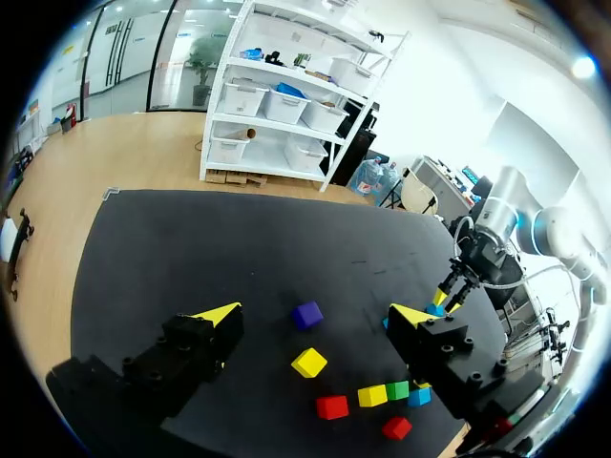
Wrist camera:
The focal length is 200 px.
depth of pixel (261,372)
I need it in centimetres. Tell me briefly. The range from the camera to pixel (261,372) is 20 cm.
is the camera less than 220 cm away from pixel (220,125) Yes.
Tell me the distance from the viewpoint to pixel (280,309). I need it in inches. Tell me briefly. From the lens, pixel (280,309) is about 11 in away.
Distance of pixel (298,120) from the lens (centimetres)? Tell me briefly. The range from the camera to pixel (298,120) is 146 cm.
